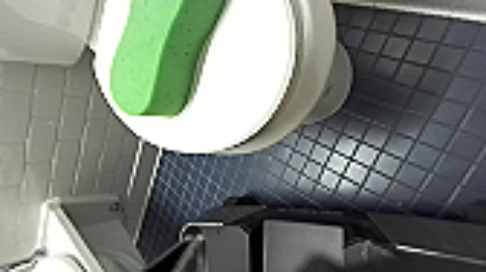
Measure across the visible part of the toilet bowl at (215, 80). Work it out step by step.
True size ≈ 16.1 cm
Opposite edges: (215, 30), (215, 151)
Size in pixels = 151 - 30 = 121 px
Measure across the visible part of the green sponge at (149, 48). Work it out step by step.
True size ≈ 11.0 cm
Opposite edges: (122, 41), (197, 63)
Size in pixels = √((197 - 122)² + (63 - 41)²) = 78 px
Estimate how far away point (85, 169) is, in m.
0.95
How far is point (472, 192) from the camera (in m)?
0.53
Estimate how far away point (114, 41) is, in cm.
53.0
